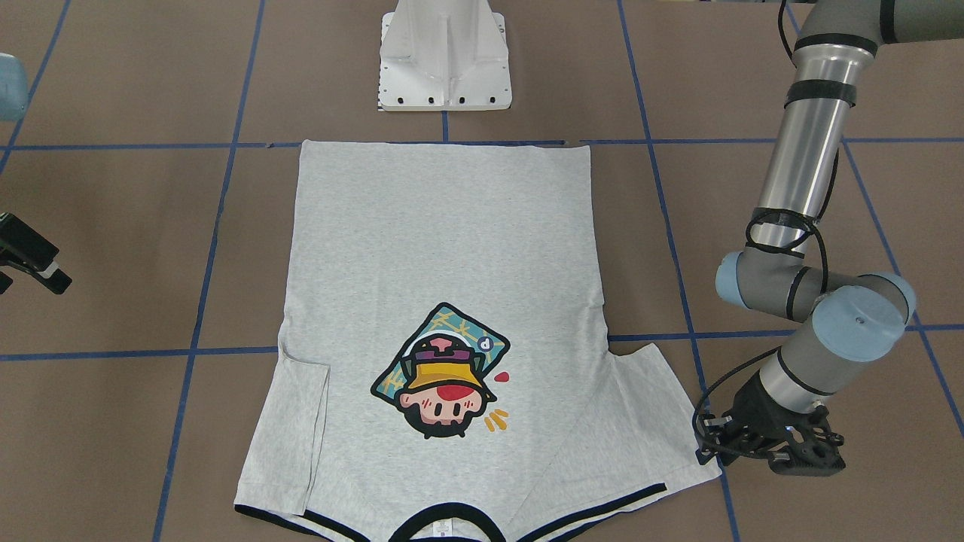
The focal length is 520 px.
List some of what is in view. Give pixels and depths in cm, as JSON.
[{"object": "grey cartoon print t-shirt", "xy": [446, 367], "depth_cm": 81.3}]
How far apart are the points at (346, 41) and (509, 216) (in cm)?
54.1
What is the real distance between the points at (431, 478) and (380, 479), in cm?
7.2
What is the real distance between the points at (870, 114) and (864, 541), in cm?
83.2
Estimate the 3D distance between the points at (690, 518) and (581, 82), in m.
0.828
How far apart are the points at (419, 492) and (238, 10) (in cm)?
105.4
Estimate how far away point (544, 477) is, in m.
0.752
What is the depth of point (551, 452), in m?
0.770
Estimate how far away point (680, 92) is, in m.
1.080
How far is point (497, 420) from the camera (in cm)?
78.4
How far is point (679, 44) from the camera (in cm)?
113.9
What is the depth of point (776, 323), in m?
0.880
